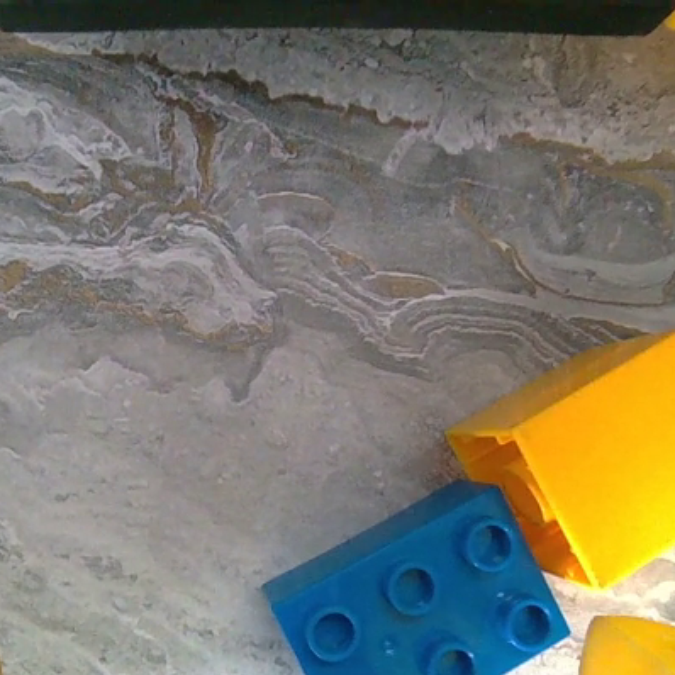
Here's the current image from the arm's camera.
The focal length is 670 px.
Prompt: If someone pokes the right side of the six-stud blue brick seen at (418,614) from the camera's perspective, does it slide farther or closer with respect to the yellow brick seen at (608,451)?
Response: Farther.

Prompt: If the yellow brick seen at (608,451) is struck on the side facing toward the six-stud blue brick seen at (418,614), which way does it get knocked from the camera's view, left or right?
Response: Right.

